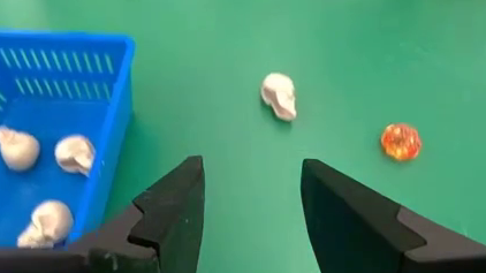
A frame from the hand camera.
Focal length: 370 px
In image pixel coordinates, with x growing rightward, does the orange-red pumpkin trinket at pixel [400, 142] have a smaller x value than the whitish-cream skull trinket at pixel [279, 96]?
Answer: no
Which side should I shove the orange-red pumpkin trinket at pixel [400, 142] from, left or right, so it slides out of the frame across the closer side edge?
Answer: left
